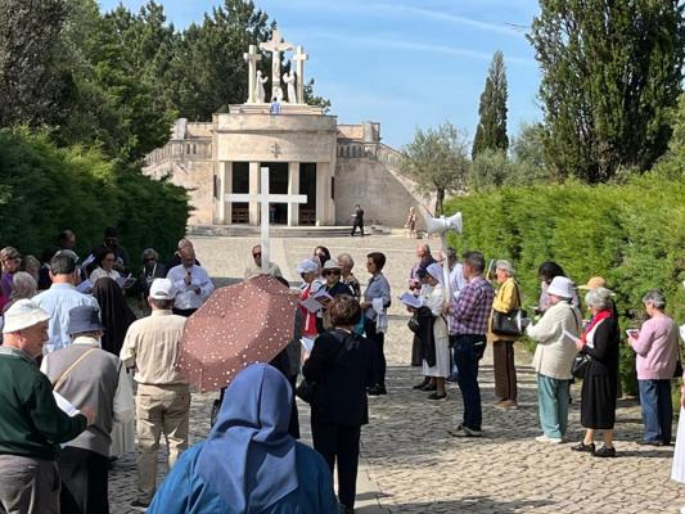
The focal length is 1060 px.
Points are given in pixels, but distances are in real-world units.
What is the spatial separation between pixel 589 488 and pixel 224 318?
4182mm

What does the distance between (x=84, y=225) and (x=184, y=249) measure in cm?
763

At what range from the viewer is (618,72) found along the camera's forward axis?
22.9 metres

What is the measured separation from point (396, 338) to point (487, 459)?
921 cm

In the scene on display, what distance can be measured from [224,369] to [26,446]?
3.95 feet

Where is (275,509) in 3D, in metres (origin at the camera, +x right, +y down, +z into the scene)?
(-0.24, 0.90, 3.80)

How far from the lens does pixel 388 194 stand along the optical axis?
6302cm

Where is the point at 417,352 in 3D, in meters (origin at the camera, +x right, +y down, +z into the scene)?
(1.06, 1.36, 15.10)

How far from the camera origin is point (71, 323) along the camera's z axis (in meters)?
6.98

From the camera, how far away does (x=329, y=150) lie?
197 ft

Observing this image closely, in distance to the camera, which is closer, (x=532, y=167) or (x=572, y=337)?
(x=572, y=337)

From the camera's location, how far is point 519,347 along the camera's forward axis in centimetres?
1866

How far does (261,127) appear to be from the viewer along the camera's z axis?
58.9 m

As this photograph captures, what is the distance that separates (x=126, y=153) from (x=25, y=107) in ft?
51.0

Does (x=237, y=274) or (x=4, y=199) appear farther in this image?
(x=237, y=274)

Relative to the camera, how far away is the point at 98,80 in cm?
4735

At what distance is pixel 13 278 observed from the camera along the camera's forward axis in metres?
9.71

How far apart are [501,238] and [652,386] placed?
10213mm

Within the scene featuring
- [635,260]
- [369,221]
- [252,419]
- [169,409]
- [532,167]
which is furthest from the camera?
[369,221]

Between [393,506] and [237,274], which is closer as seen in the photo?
[393,506]

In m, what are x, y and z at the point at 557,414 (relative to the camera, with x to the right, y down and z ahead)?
(2.21, 1.62, 11.02)

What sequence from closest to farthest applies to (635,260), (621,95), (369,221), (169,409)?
1. (169,409)
2. (635,260)
3. (621,95)
4. (369,221)

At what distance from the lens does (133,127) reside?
165ft
